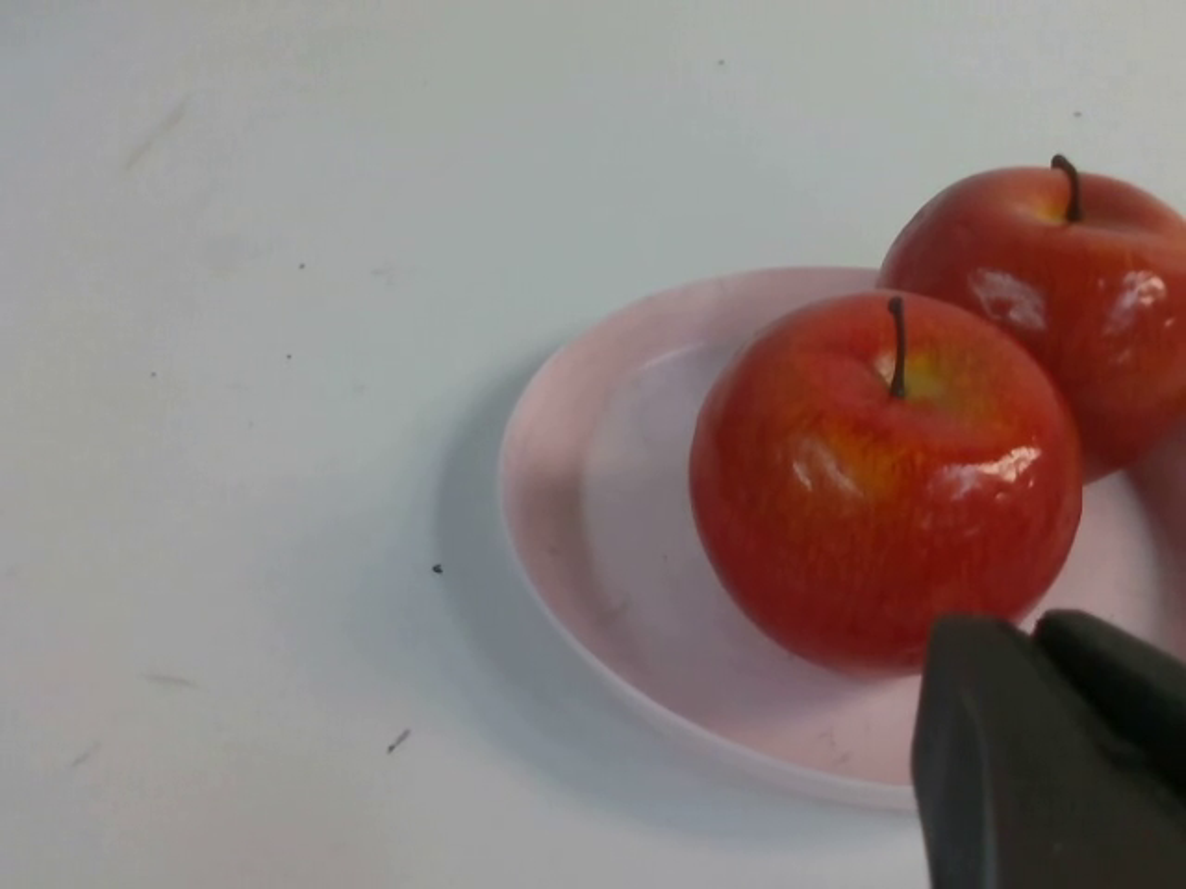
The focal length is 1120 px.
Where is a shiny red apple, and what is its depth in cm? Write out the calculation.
Position in the image: (886, 473)
Endpoints: (710, 562), (1055, 389)
Size in the image = sqrt((1055 - 710)^2 + (562 - 389)^2) = 386 px
True size ≈ 7.5 cm
Depth = focal length * true size / size in the image = 1120 * 7.5 / 386 = 21.8 cm
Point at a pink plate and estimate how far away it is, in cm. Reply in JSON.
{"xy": [599, 430], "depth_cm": 31.0}
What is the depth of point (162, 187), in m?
0.43
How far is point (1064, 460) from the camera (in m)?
0.21
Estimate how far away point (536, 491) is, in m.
0.29
